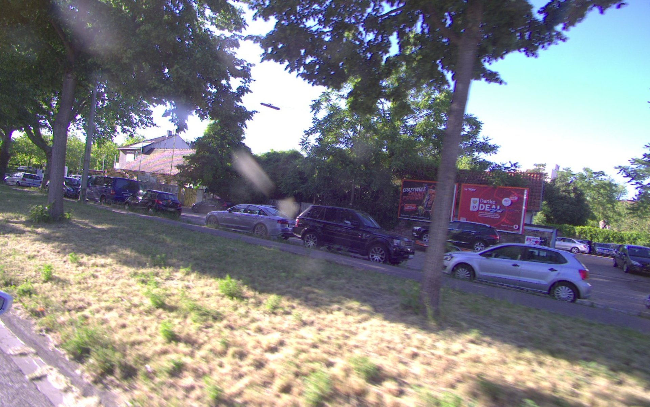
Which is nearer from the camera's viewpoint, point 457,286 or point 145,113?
point 457,286

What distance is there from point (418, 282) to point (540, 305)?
2.72 metres

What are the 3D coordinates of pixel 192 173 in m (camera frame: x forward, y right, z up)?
(32.39, -13.00, 3.65)

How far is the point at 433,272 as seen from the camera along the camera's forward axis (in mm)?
4621

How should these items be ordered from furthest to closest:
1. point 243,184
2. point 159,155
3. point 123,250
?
point 159,155
point 243,184
point 123,250

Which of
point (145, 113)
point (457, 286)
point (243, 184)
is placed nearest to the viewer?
point (457, 286)

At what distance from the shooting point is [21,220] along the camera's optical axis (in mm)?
9545

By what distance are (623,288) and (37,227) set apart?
22.0 m

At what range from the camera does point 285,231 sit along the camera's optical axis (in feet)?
46.5

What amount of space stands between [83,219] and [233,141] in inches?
879

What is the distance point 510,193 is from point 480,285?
13.5 m

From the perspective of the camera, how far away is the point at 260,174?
30717 millimetres

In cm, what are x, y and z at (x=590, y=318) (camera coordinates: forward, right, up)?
(664, 525, -202)

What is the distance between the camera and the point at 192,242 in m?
9.34

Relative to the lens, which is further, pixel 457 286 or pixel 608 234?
pixel 608 234

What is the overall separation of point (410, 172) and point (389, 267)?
14635 millimetres

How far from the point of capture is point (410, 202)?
23.6 m

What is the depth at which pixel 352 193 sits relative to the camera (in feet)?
84.5

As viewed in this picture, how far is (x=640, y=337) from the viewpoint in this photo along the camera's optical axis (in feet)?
16.7

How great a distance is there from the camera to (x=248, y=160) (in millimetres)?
33565

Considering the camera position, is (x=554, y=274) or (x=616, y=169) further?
(x=616, y=169)

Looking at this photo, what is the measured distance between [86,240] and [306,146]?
20.6 metres

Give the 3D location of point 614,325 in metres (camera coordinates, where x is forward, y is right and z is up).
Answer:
(6.29, 5.43, -2.05)
